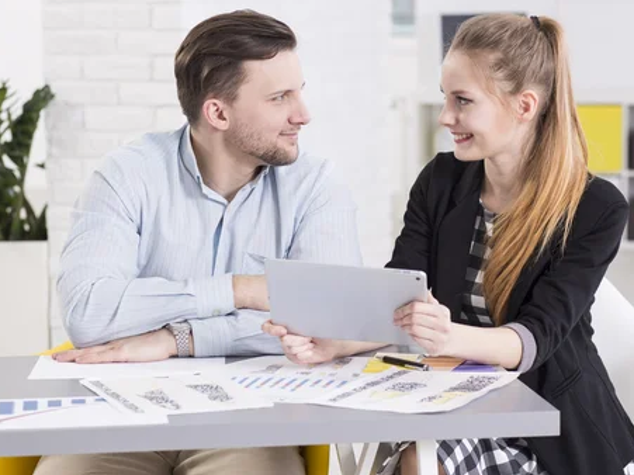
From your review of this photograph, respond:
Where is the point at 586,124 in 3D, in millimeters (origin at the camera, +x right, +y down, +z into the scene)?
(1795, -753, 8471)

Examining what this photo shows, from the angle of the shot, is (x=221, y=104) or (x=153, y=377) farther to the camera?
(x=221, y=104)

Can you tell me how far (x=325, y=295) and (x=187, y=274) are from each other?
0.58 m

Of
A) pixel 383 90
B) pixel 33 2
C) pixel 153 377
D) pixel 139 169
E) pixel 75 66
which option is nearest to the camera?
pixel 153 377

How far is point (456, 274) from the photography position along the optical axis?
2.37 meters

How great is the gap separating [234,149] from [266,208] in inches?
5.2

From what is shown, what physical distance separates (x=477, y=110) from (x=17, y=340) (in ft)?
9.60

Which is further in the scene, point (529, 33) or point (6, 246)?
point (6, 246)

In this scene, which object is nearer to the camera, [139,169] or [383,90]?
[139,169]

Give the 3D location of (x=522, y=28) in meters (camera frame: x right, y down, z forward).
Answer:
(0.37, -0.37, 2.28)

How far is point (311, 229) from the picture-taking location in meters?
2.48

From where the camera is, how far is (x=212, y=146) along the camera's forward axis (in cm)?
251

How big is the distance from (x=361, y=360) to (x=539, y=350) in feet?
0.97

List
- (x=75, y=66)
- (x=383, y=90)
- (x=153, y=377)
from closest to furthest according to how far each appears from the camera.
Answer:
1. (x=153, y=377)
2. (x=75, y=66)
3. (x=383, y=90)

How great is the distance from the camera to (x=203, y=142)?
252 cm

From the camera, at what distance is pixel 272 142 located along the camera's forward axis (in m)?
2.43

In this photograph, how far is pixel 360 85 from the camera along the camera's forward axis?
17.4ft

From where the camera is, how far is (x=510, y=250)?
2257mm

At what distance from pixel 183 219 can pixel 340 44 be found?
9.33ft

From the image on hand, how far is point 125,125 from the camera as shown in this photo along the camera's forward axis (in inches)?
174

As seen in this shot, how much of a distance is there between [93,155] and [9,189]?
54cm

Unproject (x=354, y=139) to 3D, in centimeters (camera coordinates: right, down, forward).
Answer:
(16, -40, 523)

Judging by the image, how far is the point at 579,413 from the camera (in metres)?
2.17
